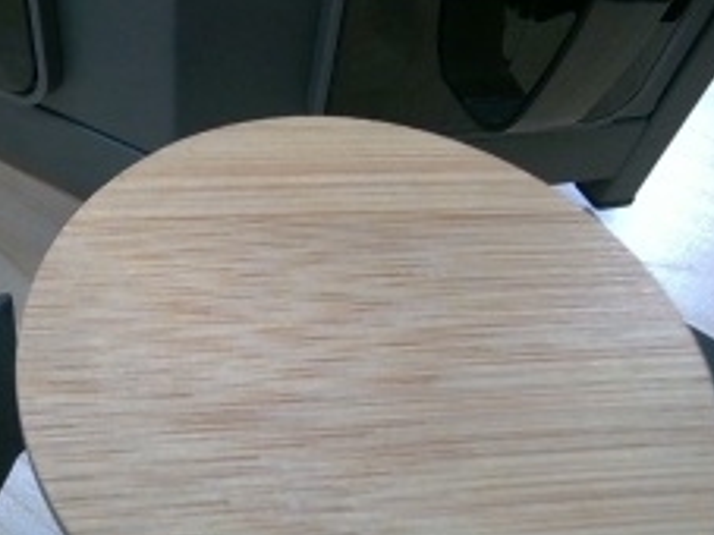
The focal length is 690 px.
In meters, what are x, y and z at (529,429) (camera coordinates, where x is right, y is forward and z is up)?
(0.015, 0.063, -0.014)

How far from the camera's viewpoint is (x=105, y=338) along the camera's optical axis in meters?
0.060

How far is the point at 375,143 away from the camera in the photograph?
0.278 ft

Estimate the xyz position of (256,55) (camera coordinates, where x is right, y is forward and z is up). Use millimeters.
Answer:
(-23, 154, 48)

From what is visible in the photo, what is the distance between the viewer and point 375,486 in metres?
0.057

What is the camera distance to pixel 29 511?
14.7cm

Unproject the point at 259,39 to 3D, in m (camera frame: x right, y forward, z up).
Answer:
(-0.022, 0.152, 0.051)

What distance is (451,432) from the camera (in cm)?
6.3

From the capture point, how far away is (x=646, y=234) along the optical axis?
0.820 feet

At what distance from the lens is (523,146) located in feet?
0.696

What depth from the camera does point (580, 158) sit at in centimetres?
22.9

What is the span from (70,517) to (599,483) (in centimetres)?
4.4

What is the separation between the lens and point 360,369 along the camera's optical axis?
6.4 cm

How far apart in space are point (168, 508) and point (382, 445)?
0.019 metres

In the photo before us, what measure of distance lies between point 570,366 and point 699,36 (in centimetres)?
17.9
